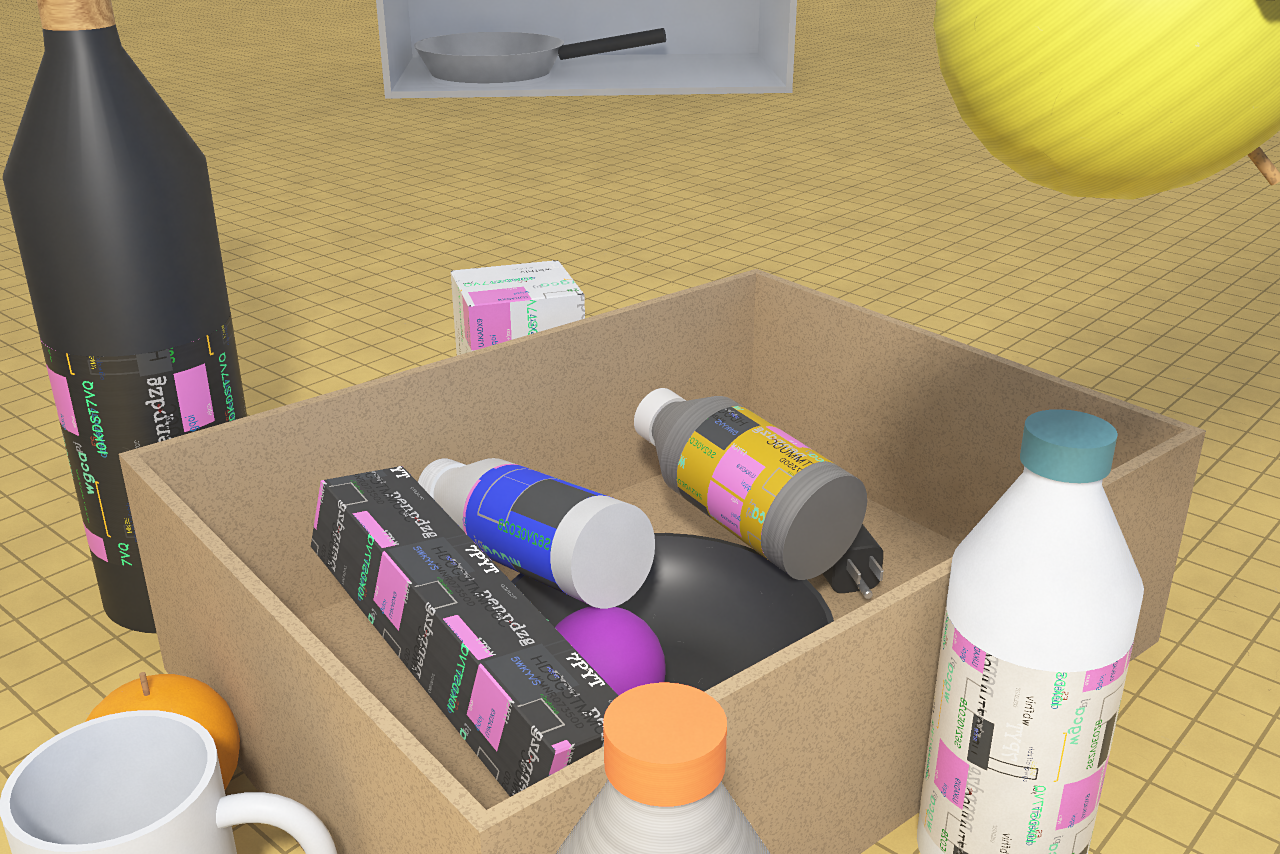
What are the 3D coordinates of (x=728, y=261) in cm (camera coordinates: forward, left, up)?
(116.8, -8.4, 15.7)

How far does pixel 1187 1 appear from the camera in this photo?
19.3 cm

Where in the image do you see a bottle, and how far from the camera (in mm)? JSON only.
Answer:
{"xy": [755, 480], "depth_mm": 590}

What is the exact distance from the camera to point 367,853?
1.425 ft

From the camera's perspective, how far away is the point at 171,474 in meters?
0.568

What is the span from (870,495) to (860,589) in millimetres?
114

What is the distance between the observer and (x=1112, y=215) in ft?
4.267

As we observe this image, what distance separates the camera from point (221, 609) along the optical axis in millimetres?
494

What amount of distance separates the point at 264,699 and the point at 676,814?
0.800ft

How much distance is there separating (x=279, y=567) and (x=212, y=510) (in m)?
0.052

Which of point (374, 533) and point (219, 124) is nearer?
point (374, 533)

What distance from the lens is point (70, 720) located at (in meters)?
0.574

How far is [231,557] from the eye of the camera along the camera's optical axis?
0.477 metres

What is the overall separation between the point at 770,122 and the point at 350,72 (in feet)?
2.514

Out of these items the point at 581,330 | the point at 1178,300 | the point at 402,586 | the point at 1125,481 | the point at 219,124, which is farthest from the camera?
the point at 219,124

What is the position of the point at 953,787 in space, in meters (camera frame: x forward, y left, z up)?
(0.464, -0.118, -0.136)

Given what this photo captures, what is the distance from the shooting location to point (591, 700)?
466 millimetres

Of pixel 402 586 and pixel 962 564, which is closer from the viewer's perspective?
pixel 962 564
